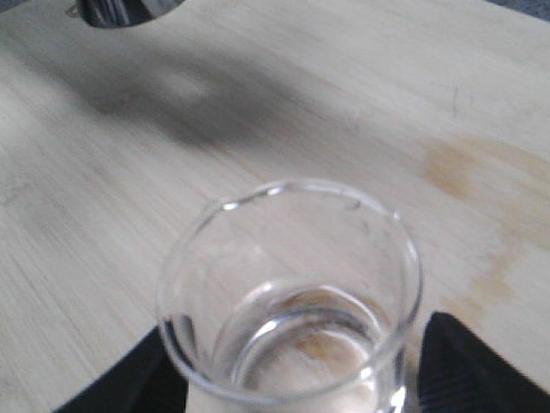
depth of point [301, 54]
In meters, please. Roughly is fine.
About 0.26 m.
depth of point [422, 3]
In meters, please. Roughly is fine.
About 0.28 m.
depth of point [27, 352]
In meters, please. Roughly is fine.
About 0.17 m.
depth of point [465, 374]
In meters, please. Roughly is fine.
About 0.09 m.
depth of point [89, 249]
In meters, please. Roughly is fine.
About 0.20 m.
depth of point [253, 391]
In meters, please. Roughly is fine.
About 0.13 m.
